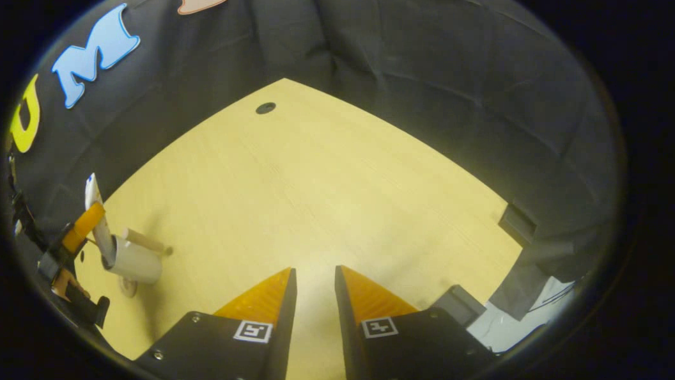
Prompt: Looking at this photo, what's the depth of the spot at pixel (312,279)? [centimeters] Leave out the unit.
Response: 24.3

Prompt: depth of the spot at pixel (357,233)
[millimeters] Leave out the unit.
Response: 276

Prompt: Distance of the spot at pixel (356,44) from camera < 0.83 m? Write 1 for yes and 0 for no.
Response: 1

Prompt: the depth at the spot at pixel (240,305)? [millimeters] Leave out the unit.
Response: 85

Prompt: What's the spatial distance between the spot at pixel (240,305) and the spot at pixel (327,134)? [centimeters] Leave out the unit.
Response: 37.4

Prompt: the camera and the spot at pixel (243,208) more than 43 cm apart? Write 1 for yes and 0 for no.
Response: 0

